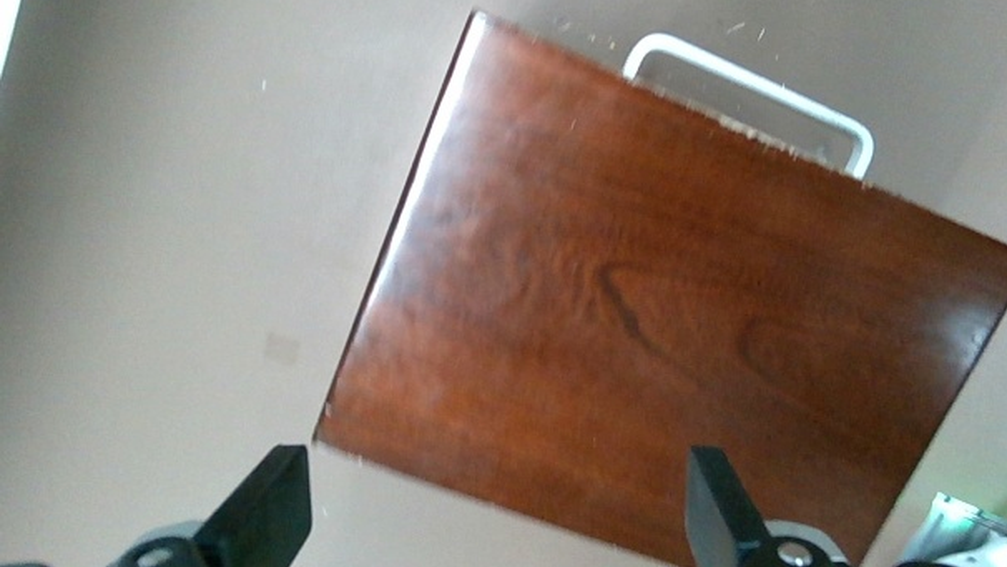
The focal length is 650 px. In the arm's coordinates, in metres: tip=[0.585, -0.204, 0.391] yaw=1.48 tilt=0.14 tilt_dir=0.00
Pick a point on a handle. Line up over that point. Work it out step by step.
Handle: pixel (667, 44)
Going straight down, the gripper lands at: (513, 265)
Error right in the picture ≈ 0.126 m
Error up in the picture ≈ 0.126 m
Picture right, in the arm's axes = (cos(yaw), sin(yaw)) = (cos(1.48), sin(1.48)) = (0.091, 0.996)
Picture up, in the arm's axes = (-sin(yaw), cos(yaw)) = (-0.996, 0.091)
Move = error right * picture right + error up * picture up = 0.126 * (0.091, 0.996) + 0.126 * (-0.996, 0.091) = (-0.114, 0.137) m
New position = tip + move = (0.585, -0.204) + (-0.114, 0.137) = (0.471, -0.067) m
Length of the move = sqrt((-0.114)^2 + 0.137^2) = 0.178 m
Lined up already (within 0.02 m)? 0.178 >= 0.02, so no
